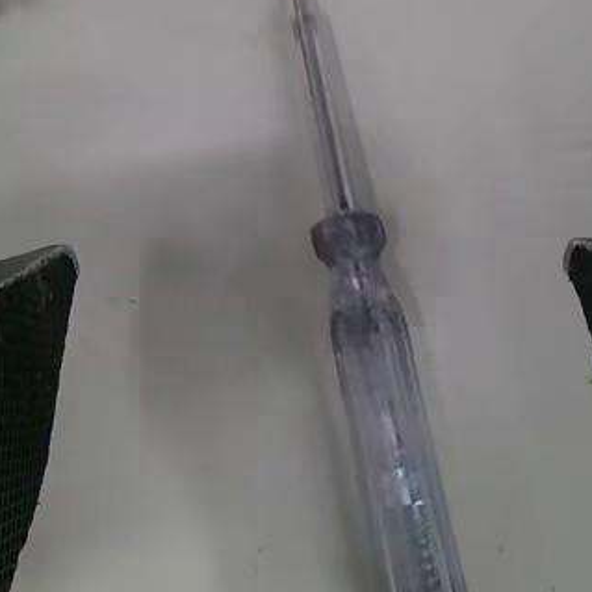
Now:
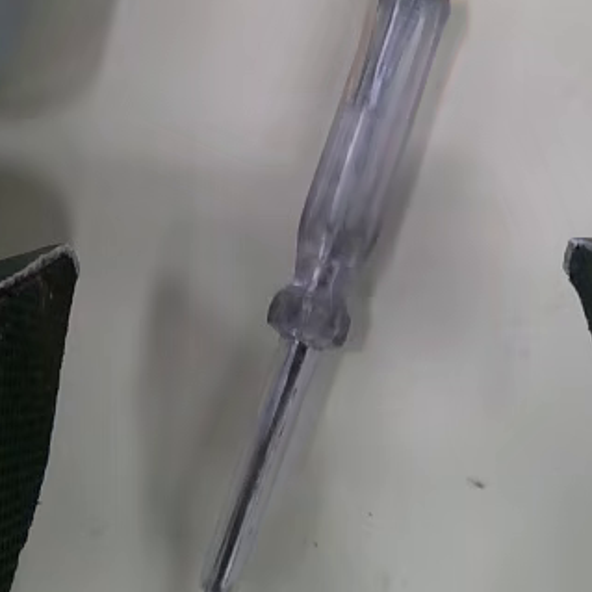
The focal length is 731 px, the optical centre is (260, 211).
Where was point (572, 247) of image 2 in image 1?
on the gripper
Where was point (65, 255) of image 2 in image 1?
on the gripper
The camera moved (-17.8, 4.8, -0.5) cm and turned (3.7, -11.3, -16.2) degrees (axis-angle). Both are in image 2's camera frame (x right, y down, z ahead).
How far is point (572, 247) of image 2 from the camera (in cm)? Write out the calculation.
Same point in image 1: it moves with the camera, so can't triangulate
Estimated depth ≈ 10.6 cm
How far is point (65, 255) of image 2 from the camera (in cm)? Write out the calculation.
Same point in image 1: it moves with the camera, so can't triangulate
Estimated depth ≈ 10.0 cm
